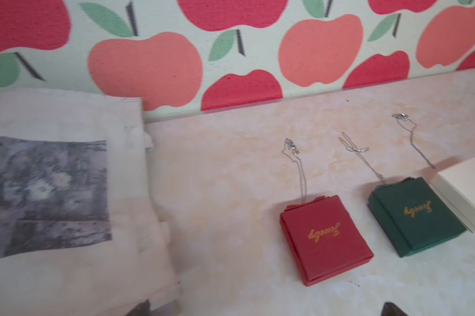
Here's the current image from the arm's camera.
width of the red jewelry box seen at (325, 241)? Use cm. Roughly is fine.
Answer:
About 9 centimeters.
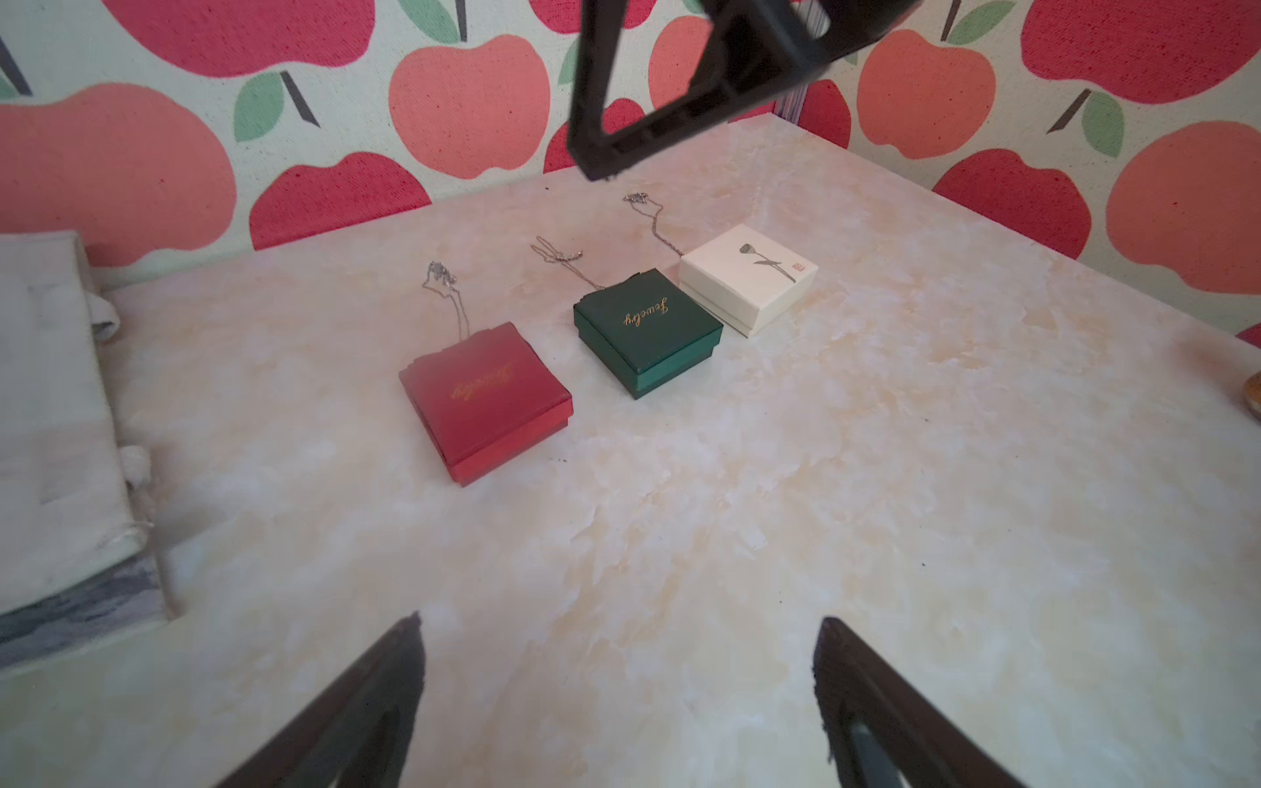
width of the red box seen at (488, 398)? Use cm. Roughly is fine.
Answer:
About 8 centimeters.
